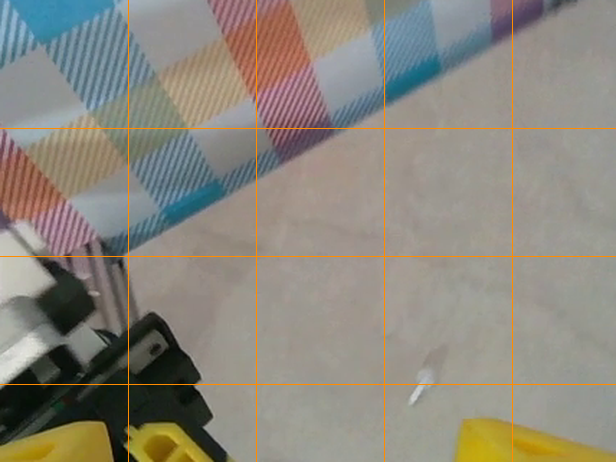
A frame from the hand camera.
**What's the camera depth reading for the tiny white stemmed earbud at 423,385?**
~18.9 inches.

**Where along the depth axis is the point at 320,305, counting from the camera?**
~22.3 inches.

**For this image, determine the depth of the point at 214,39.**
~25.1 inches.

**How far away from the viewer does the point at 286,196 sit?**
~26.7 inches.

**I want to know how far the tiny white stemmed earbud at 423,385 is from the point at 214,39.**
~17.0 inches.

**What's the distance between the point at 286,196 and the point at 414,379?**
~11.0 inches.

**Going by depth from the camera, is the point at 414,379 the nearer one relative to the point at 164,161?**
Yes.

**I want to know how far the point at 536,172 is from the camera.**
~23.4 inches.

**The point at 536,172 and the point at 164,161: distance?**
~17.0 inches.

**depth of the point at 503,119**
~25.8 inches.

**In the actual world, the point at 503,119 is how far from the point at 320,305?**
~11.9 inches.

